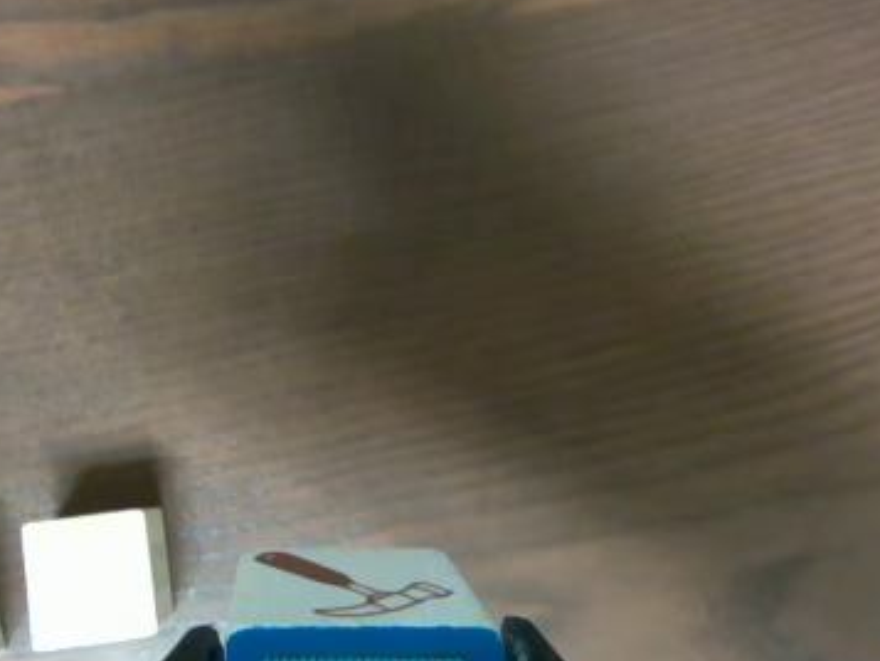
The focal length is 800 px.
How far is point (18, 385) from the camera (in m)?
0.227
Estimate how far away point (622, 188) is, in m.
0.244
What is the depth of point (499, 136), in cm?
24.4
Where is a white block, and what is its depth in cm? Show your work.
Pixel: (99, 600)
Endpoints: (90, 517), (104, 642)
Apparent size = √((104 - 90)² + (642 - 517)²) = 126 px
Actual size ≈ 3.0 cm
Depth = focal length · actual size / apparent size = 800 · 3.0 / 126 = 19.0 cm
